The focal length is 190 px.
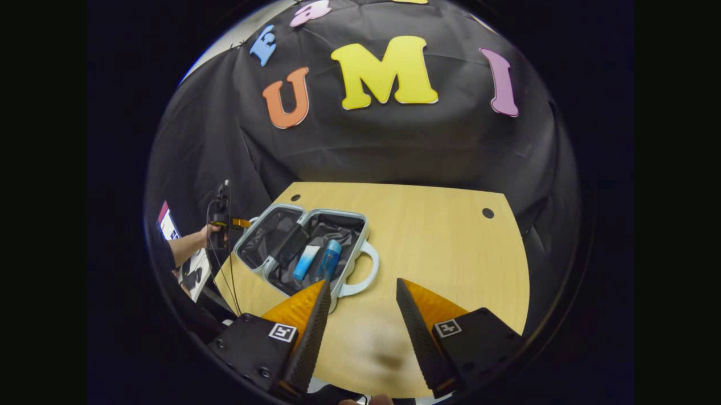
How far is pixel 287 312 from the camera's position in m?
0.086

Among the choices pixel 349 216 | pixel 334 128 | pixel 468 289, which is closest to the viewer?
pixel 468 289

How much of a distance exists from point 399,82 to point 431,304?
73.9cm

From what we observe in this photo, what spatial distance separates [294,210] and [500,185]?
88.0 centimetres

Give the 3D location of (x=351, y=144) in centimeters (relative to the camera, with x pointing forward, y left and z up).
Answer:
(76.9, 3.9, 28.3)

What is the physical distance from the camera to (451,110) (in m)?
0.559

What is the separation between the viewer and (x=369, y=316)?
356 millimetres

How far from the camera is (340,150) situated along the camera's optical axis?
2.604ft

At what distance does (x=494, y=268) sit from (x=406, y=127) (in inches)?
24.76

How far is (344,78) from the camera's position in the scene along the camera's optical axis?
1.876 ft

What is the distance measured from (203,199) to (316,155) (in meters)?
0.705

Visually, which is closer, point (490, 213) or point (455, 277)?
point (455, 277)

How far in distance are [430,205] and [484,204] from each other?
0.215 metres

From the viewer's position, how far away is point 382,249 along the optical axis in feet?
1.699

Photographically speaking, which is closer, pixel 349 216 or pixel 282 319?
pixel 282 319

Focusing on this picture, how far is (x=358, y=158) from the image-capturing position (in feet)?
2.650

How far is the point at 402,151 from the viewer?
29.02 inches

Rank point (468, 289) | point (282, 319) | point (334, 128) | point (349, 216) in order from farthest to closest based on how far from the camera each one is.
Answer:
point (334, 128) → point (349, 216) → point (468, 289) → point (282, 319)

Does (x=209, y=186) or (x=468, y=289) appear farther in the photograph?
(x=209, y=186)

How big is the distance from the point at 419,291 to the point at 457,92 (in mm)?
727

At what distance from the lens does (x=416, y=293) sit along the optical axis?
10.9 centimetres

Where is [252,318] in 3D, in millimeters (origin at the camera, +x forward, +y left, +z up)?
(65, 56, -66)

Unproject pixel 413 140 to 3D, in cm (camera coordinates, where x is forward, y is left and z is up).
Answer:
(69.4, -20.9, 28.7)
